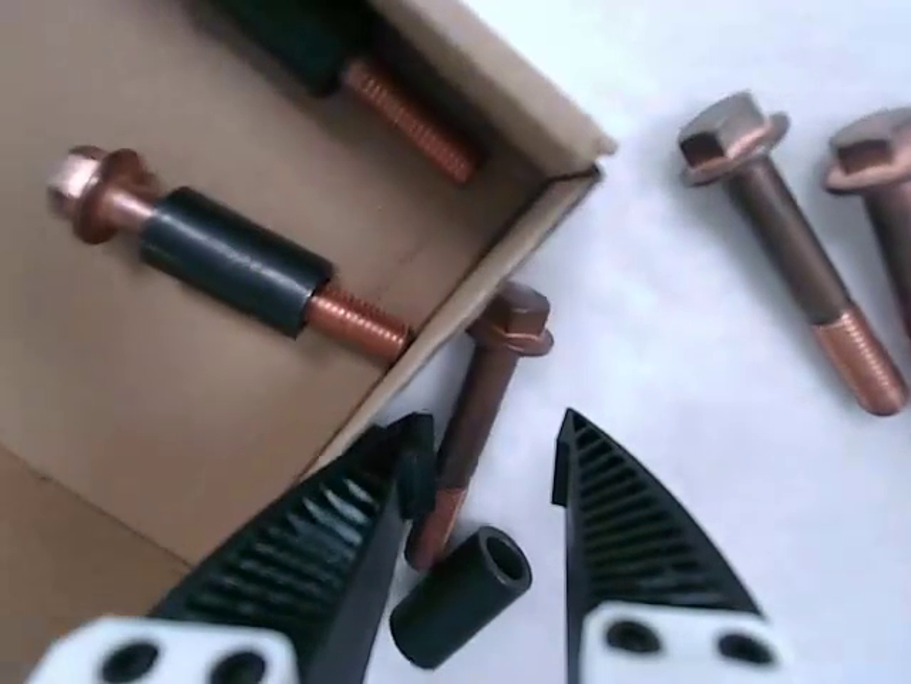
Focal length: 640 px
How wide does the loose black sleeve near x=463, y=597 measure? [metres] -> 0.019 metres
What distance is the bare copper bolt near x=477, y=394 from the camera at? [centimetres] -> 14.7 centimetres
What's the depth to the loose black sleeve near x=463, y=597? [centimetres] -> 16.1 centimetres
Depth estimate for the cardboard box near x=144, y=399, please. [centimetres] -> 16.7 centimetres
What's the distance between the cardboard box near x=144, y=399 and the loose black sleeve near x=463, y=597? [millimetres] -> 96 millimetres
